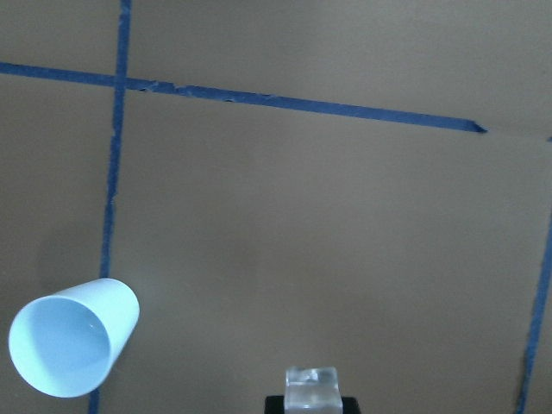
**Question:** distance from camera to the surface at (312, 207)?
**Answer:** 354 mm

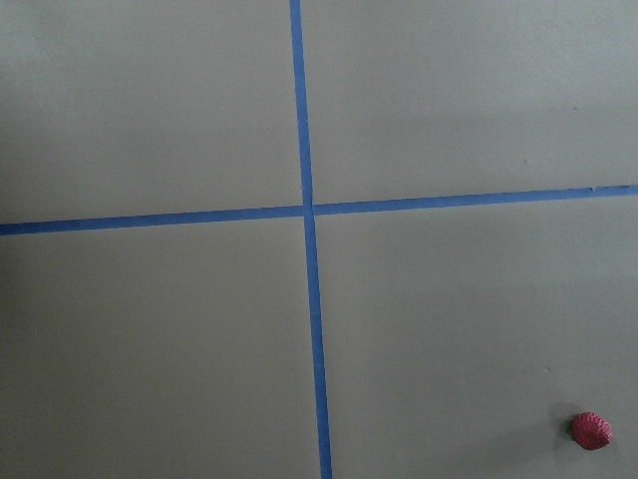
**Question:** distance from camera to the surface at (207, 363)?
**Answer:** 409 mm

